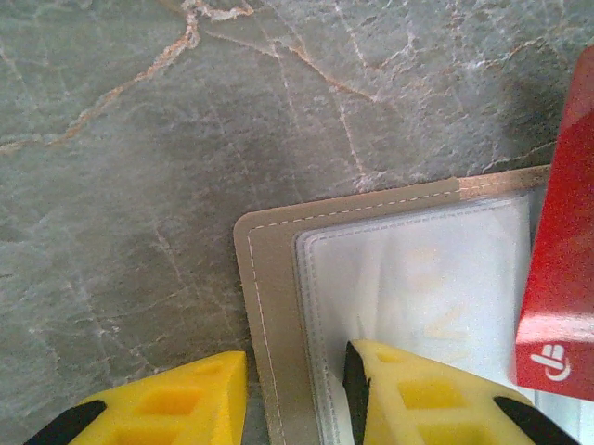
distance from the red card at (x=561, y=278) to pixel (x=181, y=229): 9.3 cm
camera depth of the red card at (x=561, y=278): 8.9 cm
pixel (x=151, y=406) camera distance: 7.0 cm
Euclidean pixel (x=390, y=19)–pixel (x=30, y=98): 8.0 cm
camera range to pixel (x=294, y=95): 8.3 cm
